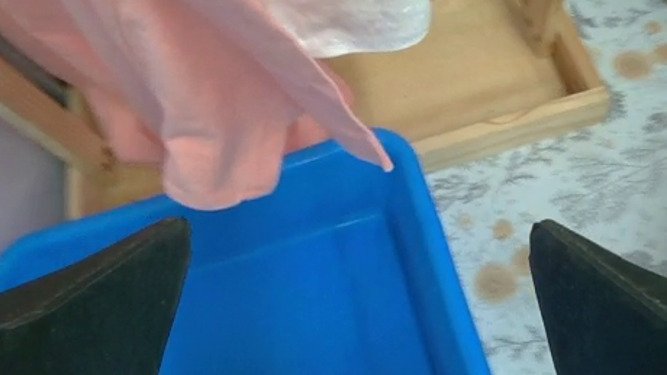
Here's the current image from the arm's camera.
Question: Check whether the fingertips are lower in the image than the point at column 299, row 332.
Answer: No

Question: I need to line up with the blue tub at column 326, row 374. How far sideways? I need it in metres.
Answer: 0.037 m left

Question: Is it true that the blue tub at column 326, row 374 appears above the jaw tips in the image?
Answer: No

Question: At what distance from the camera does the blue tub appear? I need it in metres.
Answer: About 0.534 m

